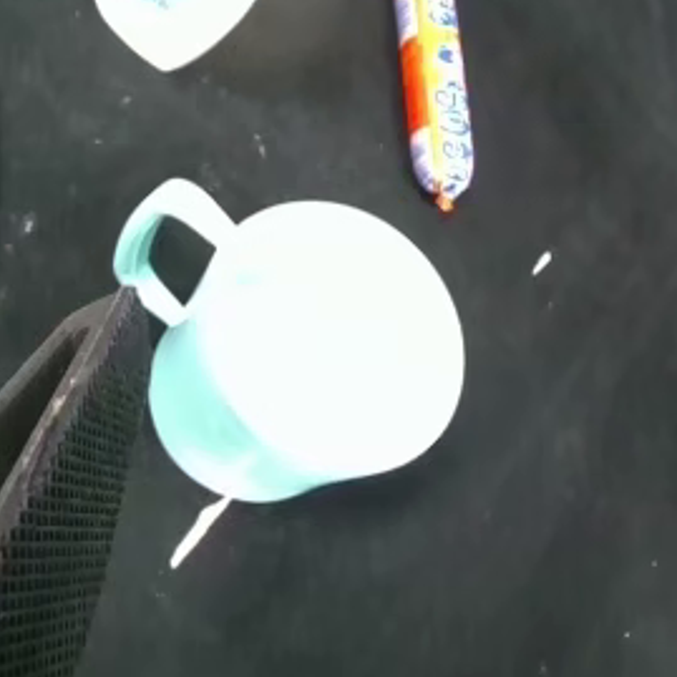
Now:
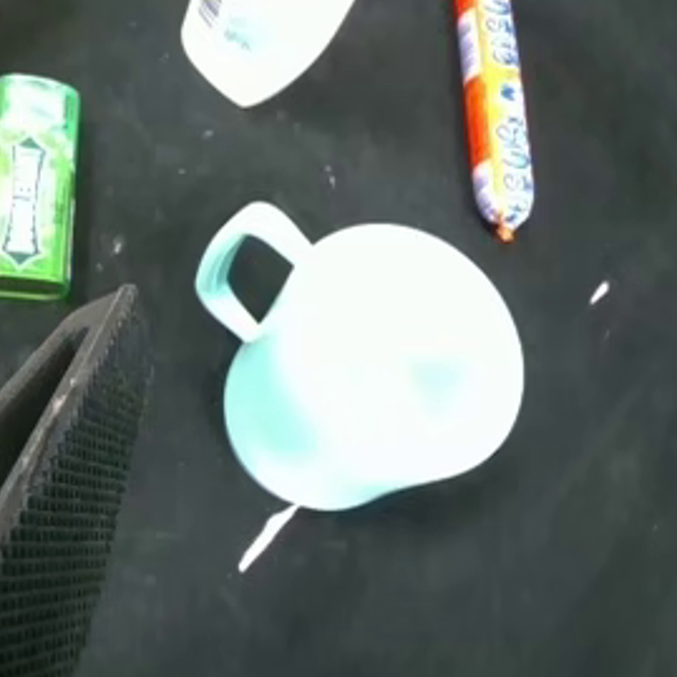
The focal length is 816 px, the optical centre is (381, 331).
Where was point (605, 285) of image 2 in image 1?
[547, 256]
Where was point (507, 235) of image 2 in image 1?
[446, 205]
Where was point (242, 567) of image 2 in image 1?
[174, 563]
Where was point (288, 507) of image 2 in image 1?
[220, 499]
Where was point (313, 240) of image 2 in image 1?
[238, 219]
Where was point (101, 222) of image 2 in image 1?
[9, 199]
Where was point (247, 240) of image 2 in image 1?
[167, 220]
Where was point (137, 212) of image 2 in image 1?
[48, 188]
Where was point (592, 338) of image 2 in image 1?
[535, 311]
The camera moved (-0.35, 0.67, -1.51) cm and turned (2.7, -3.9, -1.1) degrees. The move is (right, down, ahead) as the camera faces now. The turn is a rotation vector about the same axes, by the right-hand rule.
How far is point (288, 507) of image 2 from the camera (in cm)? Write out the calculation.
Match in image 1: (220, 499)
Lens distortion: small
Corrected for the turn = (220, 499) rotated by (-2.7, 3.9, 1.1) degrees = (272, 535)
Shift in y = 535 − 507 = 28 px
Pixels from centre = 535 − 331 = 204 px
Depth = (focal length × move down − pixels from centre × move ahead) ÷ shift = (816 × 0.67 − 204 × (-1.51)) ÷ 28 = (546.72 − (-308.04)) ÷ 28 = 854.76 ÷ 28 = 30.5 cm
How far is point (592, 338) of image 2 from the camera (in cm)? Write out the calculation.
Match in image 1: (535, 311)
Lens distortion: small
Corrected for the turn = (535, 311) rotated by (-2.7, 3.9, 1.1) degrees = (593, 353)
Shift in y = 353 − 338 = 15 px
Pixels from centre = 353 − 331 = 22 px
Depth = (focal length × move down − pixels from centre × move ahead) ÷ shift = (816 × 0.67 − 22 × (-1.51)) ÷ 15 = (546.72 − (-33.22)) ÷ 15 = 579.94 ÷ 15 = 38.7 cm
